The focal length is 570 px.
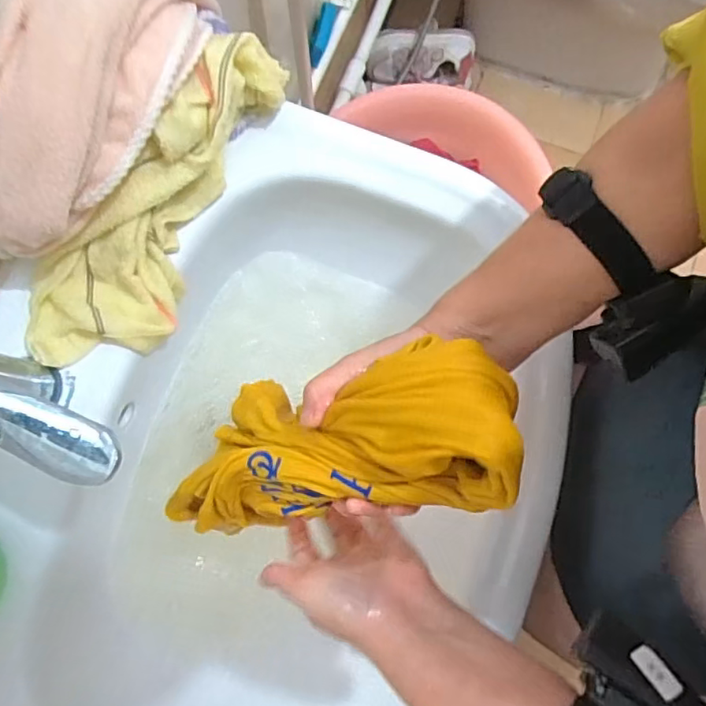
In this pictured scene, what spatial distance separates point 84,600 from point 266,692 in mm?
165

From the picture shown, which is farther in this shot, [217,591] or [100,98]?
[217,591]

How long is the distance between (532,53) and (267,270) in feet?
3.654

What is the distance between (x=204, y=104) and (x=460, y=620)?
1.206 feet

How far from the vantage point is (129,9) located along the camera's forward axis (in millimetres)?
344

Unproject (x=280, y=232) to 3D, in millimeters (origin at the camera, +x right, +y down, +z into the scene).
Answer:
(-64, -107, 512)

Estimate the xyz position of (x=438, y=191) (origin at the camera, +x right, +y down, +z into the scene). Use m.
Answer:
(0.069, -0.131, 0.464)

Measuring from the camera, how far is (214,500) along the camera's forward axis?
1.165 feet

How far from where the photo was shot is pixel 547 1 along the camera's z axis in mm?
1140

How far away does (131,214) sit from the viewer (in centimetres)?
40.5

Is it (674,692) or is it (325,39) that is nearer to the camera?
(674,692)

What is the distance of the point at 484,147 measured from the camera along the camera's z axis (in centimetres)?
89.0

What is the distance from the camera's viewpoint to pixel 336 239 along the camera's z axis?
20.18 inches

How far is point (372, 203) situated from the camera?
480 mm

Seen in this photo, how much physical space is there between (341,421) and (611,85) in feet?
4.574

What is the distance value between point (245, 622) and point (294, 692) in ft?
0.226

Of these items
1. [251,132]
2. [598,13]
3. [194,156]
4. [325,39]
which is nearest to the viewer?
[194,156]

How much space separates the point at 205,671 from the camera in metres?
0.467

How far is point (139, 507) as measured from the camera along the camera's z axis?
50.4 centimetres

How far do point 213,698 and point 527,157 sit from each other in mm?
809

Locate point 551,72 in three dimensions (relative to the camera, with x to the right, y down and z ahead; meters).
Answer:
(0.471, -0.666, 1.364)

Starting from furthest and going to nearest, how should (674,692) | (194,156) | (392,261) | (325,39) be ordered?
(325,39)
(392,261)
(194,156)
(674,692)

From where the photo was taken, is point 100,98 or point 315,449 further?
point 100,98
